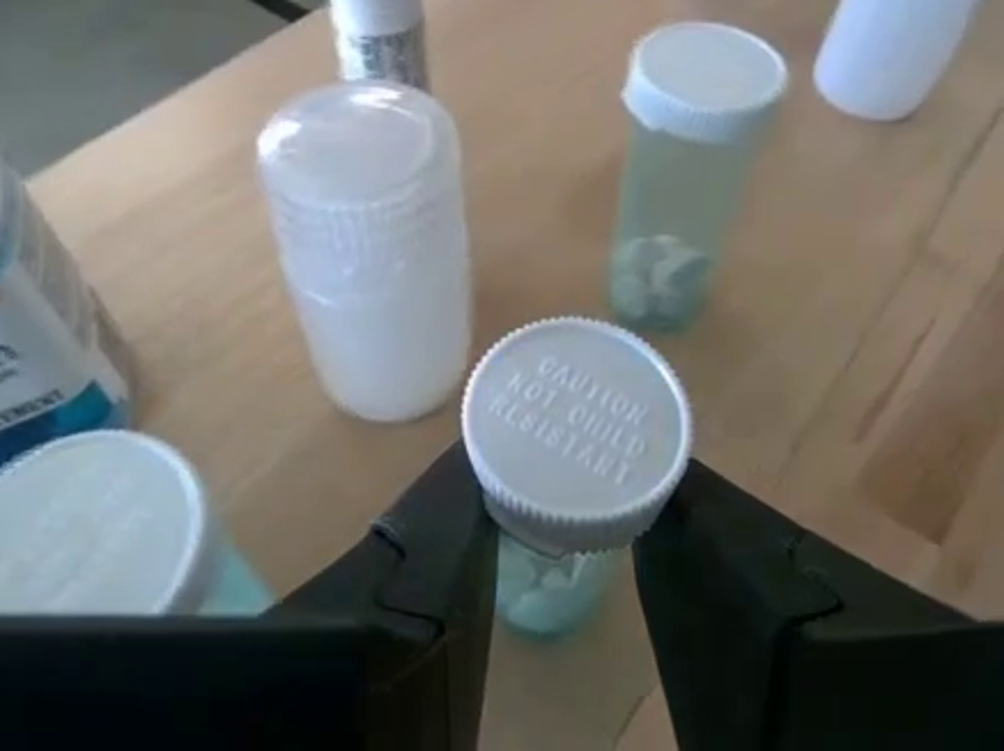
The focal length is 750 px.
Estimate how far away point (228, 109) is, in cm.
21.6
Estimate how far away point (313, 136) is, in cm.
11.1
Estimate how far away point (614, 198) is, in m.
0.195
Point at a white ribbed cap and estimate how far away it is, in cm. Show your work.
Location: (711, 74)
Opposite edges: (630, 63), (777, 99)
Size in the image = √((777 − 630)² + (99 − 63)²) = 151 px
True size ≈ 2.5 cm
Depth = focal length × true size / size in the image = 750 × 2.5 / 151 = 12.4 cm
